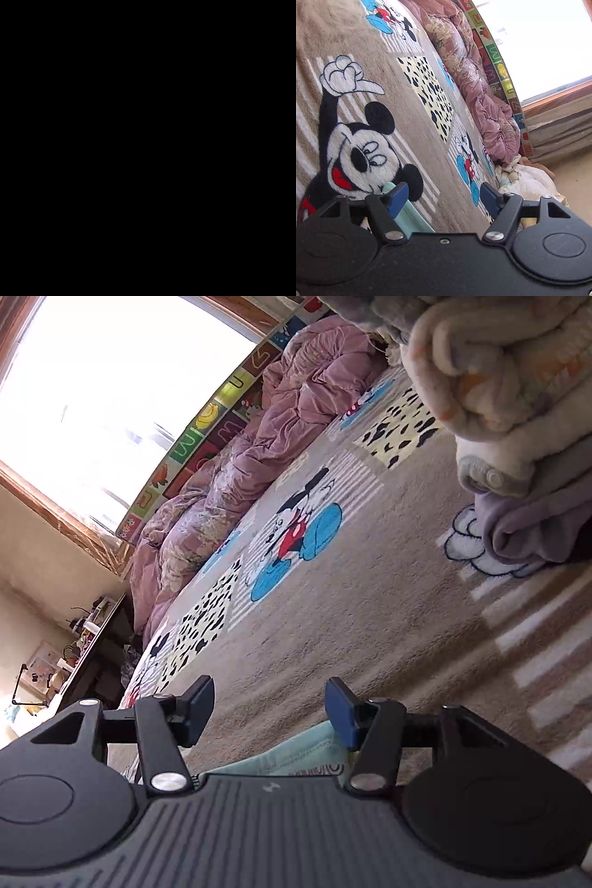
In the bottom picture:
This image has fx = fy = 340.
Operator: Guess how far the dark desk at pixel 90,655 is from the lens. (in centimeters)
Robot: 144.4 cm.
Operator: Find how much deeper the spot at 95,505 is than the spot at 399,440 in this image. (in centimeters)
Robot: 115.8 cm.
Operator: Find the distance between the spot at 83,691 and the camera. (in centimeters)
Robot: 177.1 cm.
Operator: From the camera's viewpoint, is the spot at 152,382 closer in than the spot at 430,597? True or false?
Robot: False.
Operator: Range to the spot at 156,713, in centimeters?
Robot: 8.3 cm.
